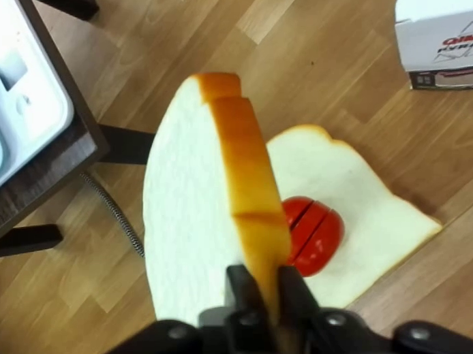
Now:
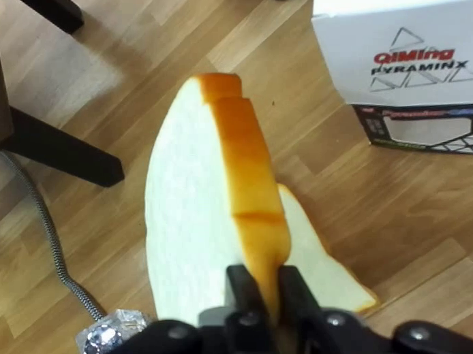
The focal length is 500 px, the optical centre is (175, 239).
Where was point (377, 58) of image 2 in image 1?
[445, 42]
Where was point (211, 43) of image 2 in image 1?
[239, 12]
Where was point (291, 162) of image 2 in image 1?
[340, 115]
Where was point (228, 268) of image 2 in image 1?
moved
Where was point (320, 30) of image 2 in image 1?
[401, 31]
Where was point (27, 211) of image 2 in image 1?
[88, 199]
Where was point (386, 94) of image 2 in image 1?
[446, 62]
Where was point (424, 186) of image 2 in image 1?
[465, 119]
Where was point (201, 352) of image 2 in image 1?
on the gripper
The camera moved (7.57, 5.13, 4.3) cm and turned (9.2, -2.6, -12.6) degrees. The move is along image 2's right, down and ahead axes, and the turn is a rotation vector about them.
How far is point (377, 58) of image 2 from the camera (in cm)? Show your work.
Same point in image 1: (445, 42)
Lens distortion: small
With the camera's turn undone = (445, 42) rotated by (-9.2, 2.6, 12.6) degrees = (491, 189)
Shift in y = 189 - 58 = 131 px
Pixels from centre = 189 - 239 = -50 px
Depth = (focal length * move down - pixels from centre * move ahead) / shift = (500 * 5.13 - (-50) * 4.3) / 131 = (2565 - (-215)) / 131 = 2780 / 131 = 21.2 cm
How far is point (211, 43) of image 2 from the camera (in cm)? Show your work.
Same point in image 1: (239, 12)
Lens distortion: small
With the camera's turn undone = (239, 12) rotated by (-9.2, 2.6, 12.6) degrees = (295, 121)
Shift in x = 295 - 211 = 84 px
Pixels from centre = 295 - 175 = 120 px
Depth = (focal length * move right - pixels from centre * move ahead) / shift = (500 * 7.57 - 120 * 4.3) / 84 = (3785 - 516) / 84 = 3269 / 84 = 38.9 cm
